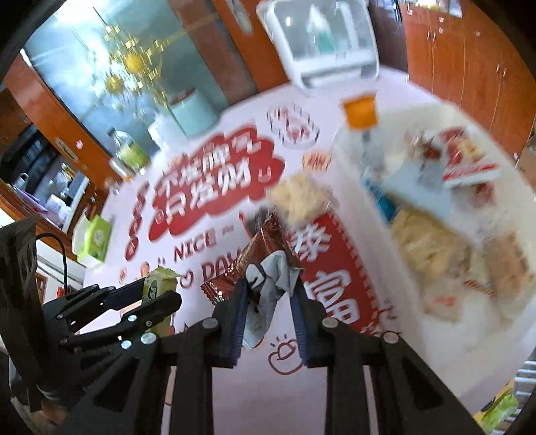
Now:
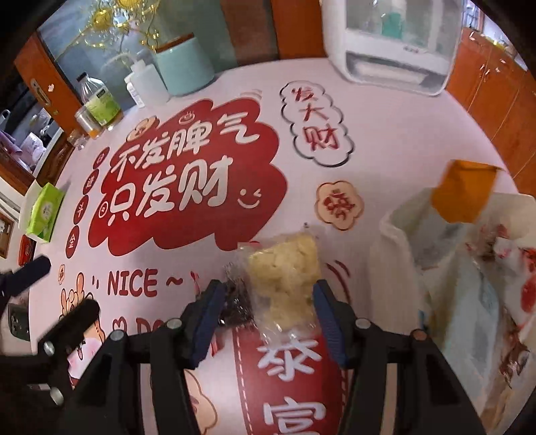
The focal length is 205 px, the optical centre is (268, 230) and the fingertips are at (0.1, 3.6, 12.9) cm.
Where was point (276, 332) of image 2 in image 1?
[298, 229]
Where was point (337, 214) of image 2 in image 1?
[316, 166]
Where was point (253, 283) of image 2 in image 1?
[278, 207]
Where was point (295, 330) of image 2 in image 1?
[309, 224]
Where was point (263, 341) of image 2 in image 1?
[292, 237]
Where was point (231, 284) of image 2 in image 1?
[265, 212]
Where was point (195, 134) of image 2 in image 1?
[218, 154]
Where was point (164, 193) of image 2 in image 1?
[209, 190]
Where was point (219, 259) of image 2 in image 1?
[255, 205]
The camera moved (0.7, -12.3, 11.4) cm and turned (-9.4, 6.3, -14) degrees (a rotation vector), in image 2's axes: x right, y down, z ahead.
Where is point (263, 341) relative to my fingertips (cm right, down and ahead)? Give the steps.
In image 1: (292, 237)
Lens distortion: too large to triangulate
Depth by eye ~ 15.5 cm
Right of the camera ~ -0.4 cm
Down from the camera ~ 9.4 cm
Offset = (right, down, depth) - fingertips = (-0.4, 9.4, 15.5) - (0.1, 3.6, 12.9) = (-0.5, 5.8, 2.6) cm
Between the fingers? no
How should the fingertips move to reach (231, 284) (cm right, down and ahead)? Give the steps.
In image 1: (265, 212)
Lens distortion: small
Corrected for the turn = (265, 212) rotated by (9.4, -6.3, 14) degrees = (251, 174)
Shift in y = 174 - 284 = -110 px
Pixels from centre = 174 - 230 = -56 px
Depth = (focal length * move down - pixels from centre * move ahead) / shift = (205 * (-12.3) - (-56) * 11.4) / (-110) = (-2521.5 - (-638.4)) / (-110) = -1883.1 / (-110) = 17.1 cm
Right of the camera ~ -3.2 cm
Down from the camera ~ 4.7 cm
Offset = (right, down, depth) - fingertips = (-3.2, 4.7, 17.1) - (0.1, 3.6, 12.9) = (-3.3, 1.1, 4.2) cm
Between the fingers? no
